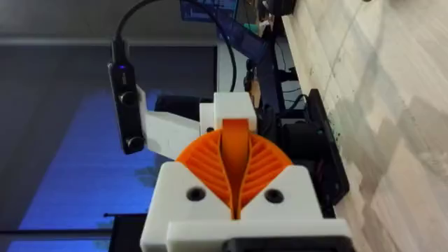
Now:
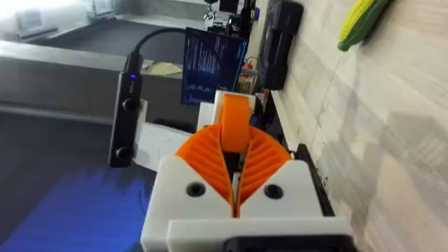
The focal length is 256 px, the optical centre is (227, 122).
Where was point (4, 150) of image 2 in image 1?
[23, 87]
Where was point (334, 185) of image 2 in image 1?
[346, 144]
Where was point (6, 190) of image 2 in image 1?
[40, 123]
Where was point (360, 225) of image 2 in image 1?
[369, 193]
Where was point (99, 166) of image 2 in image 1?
hidden
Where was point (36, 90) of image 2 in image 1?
[27, 21]
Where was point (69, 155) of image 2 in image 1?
[84, 84]
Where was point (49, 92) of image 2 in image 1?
[41, 20]
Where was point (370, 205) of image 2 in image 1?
[380, 179]
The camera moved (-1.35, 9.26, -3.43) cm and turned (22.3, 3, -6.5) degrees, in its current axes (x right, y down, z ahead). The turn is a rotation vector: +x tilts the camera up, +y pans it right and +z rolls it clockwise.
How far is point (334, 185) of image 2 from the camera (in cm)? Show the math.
In image 1: (346, 144)
Lens distortion: small
Corrected for the turn = (346, 144) rotated by (-22.3, -3, 6.5) degrees = (335, 266)
Parallax in y = 266 - 185 = 81 px
Pixels from centre = 266 - 122 = 144 px
Depth = (focal length × move down - pixels from centre × move ahead) / parallax = (256 × 9.26 - 144 × (-3.43)) / 81 = (2370.56 - (-493.92)) / 81 = 2864.48 / 81 = 35.4 cm
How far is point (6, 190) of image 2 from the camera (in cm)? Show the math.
In image 1: (40, 123)
Lens distortion: small
Corrected for the turn = (40, 123) rotated by (-22.3, -3, 6.5) degrees = (0, 205)
Parallax in y = 205 - 190 = 15 px
Pixels from centre = 205 - 122 = 83 px
Depth = (focal length × move down - pixels from centre × move ahead) / parallax = (256 × 9.26 - 83 × (-3.43)) / 15 = (2370.56 - (-284.69)) / 15 = 2655.25 / 15 = 177.0 cm
